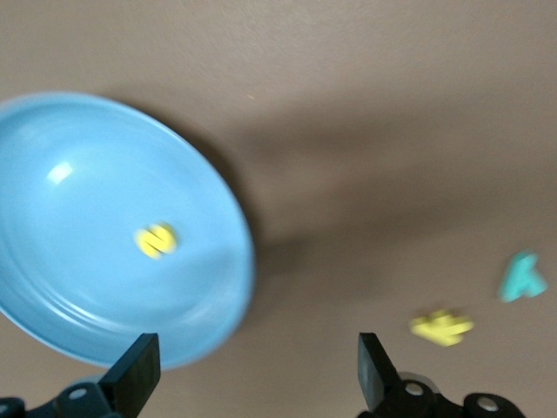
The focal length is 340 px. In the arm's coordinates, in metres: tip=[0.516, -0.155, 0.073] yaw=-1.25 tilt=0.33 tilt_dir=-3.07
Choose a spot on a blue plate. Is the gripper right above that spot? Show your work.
Blue plate: pixel (126, 239)
Going straight down, the gripper lands at: (275, 256)
Gap right in the image ≈ -0.104 m
Gap up in the image ≈ 0.014 m
Image right, in the arm's axes = (cos(yaw), sin(yaw)) = (cos(-1.25), sin(-1.25)) = (0.315, -0.949)
Image up, in the arm's axes = (-sin(yaw), cos(yaw)) = (0.949, 0.315)
Move = gap right × image right + gap up × image up = -0.104 × (0.315, -0.949) + 0.014 × (0.949, 0.315) = (-0.019, 0.103) m
Target = tip + move = (0.516, -0.155) + (-0.019, 0.103) = (0.497, -0.052) m
Length of the move = √((-0.019)² + 0.103²) = 0.105 m
Lined up (within 0.02 m)? 0.105 ≥ 0.02, so no
